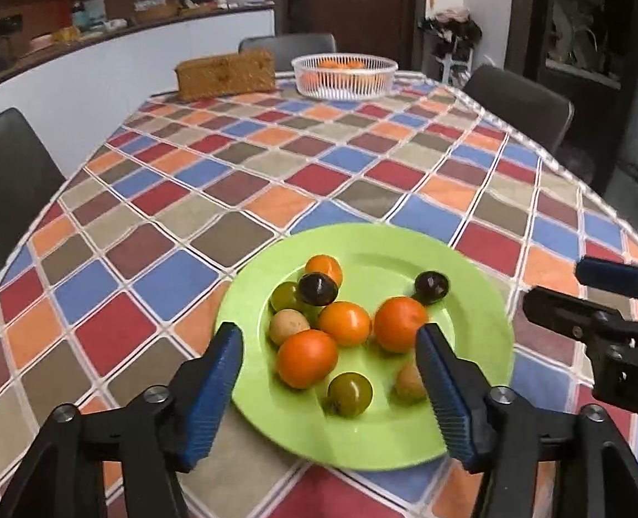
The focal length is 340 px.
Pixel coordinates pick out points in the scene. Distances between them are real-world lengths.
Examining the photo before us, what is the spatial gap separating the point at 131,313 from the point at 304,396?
0.17 m

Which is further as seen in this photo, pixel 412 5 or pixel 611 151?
pixel 412 5

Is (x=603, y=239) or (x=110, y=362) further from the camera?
(x=603, y=239)

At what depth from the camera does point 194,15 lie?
53.83 inches

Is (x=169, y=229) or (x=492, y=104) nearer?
(x=169, y=229)

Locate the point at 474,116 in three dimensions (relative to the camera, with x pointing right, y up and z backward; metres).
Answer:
(0.351, 0.319, -0.661)

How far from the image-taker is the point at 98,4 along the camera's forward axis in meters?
1.32

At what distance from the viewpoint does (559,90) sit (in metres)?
1.55

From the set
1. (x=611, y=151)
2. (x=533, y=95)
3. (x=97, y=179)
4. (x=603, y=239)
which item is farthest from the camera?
(x=611, y=151)

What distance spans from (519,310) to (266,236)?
257 millimetres

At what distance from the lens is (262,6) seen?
56.56 inches

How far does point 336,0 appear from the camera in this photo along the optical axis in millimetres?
1777

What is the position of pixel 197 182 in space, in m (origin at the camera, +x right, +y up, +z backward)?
(-0.167, 0.104, -0.438)

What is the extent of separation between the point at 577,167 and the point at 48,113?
2821 mm

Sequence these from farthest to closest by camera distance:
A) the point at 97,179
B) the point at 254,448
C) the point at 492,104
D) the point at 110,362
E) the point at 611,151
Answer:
the point at 611,151 > the point at 492,104 > the point at 97,179 > the point at 110,362 > the point at 254,448

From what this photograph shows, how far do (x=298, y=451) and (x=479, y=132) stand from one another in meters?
0.64

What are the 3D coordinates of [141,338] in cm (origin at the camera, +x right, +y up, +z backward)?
(-14.7, -6.7, -25.1)

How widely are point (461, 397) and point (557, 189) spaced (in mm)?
497

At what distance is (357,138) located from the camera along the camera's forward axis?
53.9 cm

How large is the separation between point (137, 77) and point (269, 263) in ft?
6.09

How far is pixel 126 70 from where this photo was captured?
1.46 metres

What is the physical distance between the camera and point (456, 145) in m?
0.53

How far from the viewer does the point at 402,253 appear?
0.30m
